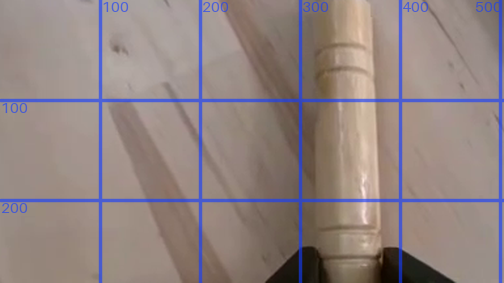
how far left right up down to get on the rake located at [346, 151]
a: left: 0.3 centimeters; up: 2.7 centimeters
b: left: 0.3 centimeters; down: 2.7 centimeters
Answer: a
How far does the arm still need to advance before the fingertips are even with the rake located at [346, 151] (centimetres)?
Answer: 0.6 centimeters
